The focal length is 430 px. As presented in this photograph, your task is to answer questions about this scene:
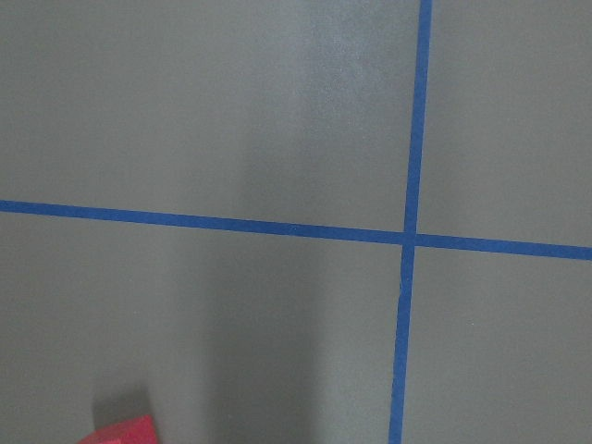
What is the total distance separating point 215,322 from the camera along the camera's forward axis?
14.05 inches

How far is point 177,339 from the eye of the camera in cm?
35.8

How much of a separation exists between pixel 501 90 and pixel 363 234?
0.537ft

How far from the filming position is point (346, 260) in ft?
1.15

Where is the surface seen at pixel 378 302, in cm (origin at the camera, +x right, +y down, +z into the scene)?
(6.7, 6.7, 34.7)

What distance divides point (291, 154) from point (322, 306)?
0.426 feet

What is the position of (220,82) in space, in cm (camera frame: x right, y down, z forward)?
(-6.6, -11.9, 37.0)

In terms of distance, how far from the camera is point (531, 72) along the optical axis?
34.8 cm

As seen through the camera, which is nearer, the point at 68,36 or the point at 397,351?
the point at 397,351

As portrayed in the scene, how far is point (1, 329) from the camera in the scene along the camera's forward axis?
37.0 centimetres

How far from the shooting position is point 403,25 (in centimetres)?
36.0

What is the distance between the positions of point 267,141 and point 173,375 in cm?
21.1

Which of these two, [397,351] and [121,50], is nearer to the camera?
[397,351]

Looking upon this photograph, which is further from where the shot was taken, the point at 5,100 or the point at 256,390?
the point at 5,100

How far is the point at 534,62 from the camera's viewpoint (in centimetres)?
34.9

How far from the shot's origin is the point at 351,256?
1.152 ft

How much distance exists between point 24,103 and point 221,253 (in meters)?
0.23

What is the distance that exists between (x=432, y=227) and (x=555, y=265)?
0.10 meters

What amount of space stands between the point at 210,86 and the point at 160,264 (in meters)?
0.16

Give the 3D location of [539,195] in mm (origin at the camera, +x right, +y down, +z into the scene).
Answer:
(195, -20, 342)

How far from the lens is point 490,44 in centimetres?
35.3
